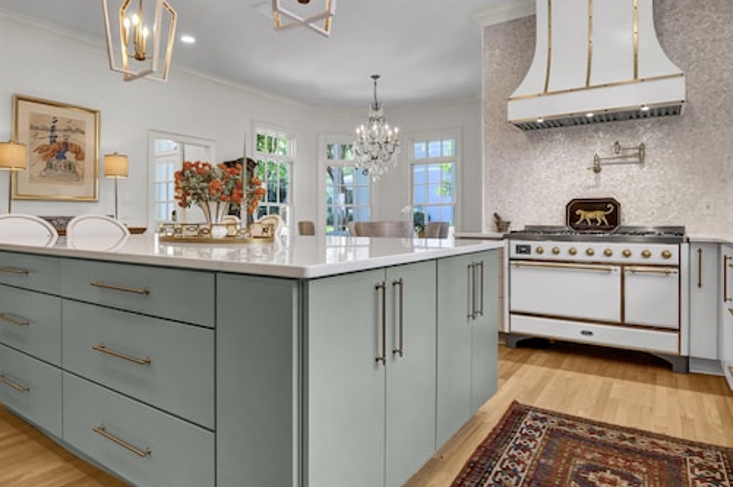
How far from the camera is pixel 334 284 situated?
3.70ft

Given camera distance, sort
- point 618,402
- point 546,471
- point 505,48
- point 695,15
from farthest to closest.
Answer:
point 505,48 > point 695,15 > point 618,402 > point 546,471

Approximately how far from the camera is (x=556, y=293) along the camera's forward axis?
3328 millimetres

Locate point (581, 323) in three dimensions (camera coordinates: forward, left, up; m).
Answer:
(3.25, -1.51, -0.56)

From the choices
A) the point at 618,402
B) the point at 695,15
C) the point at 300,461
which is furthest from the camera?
the point at 695,15

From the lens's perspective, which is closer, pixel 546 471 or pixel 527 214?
pixel 546 471

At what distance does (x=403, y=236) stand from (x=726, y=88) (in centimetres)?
254

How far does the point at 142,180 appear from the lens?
5238 millimetres

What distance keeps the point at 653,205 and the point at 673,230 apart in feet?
1.13

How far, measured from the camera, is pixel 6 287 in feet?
6.54

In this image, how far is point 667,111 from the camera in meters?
3.27

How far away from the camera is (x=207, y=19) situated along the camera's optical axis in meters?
4.31

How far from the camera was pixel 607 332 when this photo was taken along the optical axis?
3159 millimetres

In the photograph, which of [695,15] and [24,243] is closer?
[24,243]

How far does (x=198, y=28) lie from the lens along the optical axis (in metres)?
4.51

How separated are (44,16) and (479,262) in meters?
4.71

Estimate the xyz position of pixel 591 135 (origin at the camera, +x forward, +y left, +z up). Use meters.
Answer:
(3.69, -1.83, 0.88)

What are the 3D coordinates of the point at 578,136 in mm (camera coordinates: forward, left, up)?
(3739, -1745, 884)

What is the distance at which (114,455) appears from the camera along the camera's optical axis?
1.48m

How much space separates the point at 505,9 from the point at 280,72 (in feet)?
10.1

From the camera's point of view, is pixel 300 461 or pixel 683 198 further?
pixel 683 198

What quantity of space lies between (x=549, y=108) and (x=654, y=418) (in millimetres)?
2192

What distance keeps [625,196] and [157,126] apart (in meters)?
5.00
